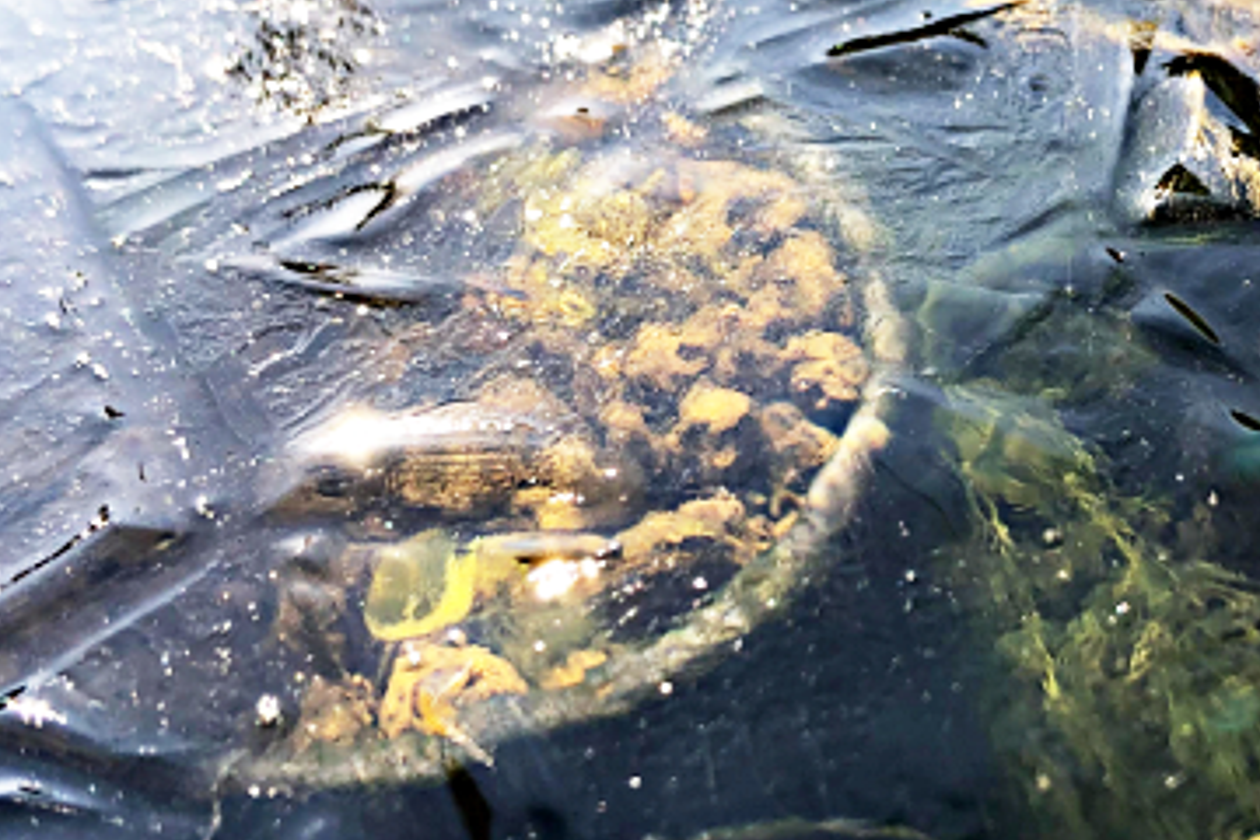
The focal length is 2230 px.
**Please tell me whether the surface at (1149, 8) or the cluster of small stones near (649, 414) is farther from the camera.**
The surface at (1149, 8) is further away.

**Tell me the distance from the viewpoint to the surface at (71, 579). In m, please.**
It's 0.267 m away.

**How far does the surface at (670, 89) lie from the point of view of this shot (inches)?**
The surface at (670, 89) sits about 13.2 in away.

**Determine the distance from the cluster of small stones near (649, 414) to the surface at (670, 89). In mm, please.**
My estimate is 67 mm.

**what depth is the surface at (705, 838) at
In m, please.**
0.241 m from the camera.

